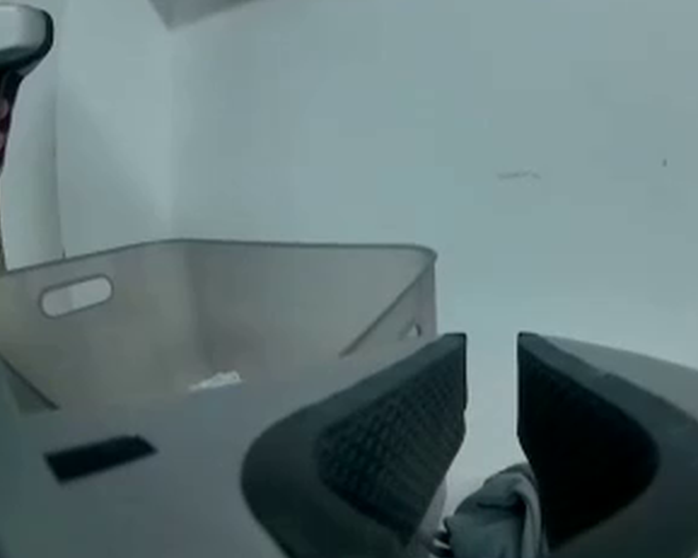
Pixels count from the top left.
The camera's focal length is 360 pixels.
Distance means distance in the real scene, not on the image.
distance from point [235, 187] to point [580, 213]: 48.3 centimeters
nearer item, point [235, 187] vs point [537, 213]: point [537, 213]
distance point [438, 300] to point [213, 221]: 37.2 centimeters
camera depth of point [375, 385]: 9.0 centimeters
